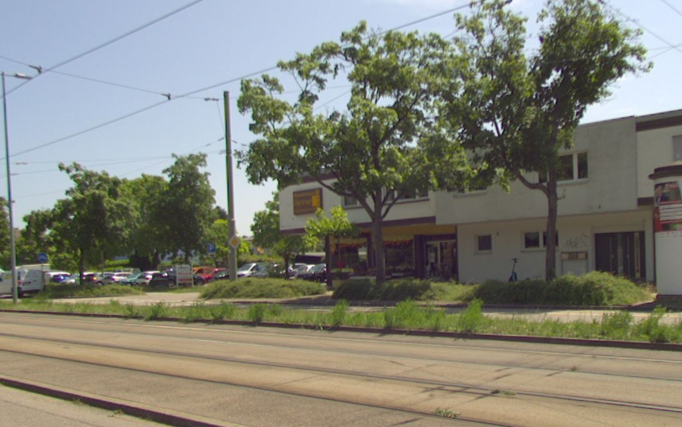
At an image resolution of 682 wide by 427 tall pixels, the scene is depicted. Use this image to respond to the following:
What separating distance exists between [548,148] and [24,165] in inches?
802

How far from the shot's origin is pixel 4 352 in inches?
532

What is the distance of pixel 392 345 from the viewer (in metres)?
11.9

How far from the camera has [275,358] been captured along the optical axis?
1083 cm

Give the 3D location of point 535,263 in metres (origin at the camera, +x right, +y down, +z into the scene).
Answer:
(9.59, 2.35, 31.77)

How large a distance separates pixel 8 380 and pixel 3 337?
818cm

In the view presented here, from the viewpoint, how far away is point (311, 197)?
1561 inches

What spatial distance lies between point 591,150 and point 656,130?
106 inches

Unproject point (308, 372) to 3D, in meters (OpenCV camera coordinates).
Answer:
(-0.46, 2.19, 9.15)

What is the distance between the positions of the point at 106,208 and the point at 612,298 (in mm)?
34278

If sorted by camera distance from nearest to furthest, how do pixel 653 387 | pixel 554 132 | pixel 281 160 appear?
pixel 653 387, pixel 554 132, pixel 281 160

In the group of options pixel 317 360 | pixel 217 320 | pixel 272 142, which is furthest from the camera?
pixel 272 142

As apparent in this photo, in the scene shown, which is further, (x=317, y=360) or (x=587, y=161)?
(x=587, y=161)

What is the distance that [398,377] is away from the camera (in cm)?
856

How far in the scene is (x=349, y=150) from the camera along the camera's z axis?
2741 cm

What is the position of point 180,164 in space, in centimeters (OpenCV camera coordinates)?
(-1176, -344, 4917)

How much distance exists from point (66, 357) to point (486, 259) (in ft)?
81.9

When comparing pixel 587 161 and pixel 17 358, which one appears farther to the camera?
pixel 587 161

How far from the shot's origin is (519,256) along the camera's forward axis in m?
32.4

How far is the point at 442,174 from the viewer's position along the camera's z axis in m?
28.7

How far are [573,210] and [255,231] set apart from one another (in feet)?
146

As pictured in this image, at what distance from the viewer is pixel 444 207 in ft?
109

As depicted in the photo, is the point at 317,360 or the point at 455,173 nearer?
the point at 317,360
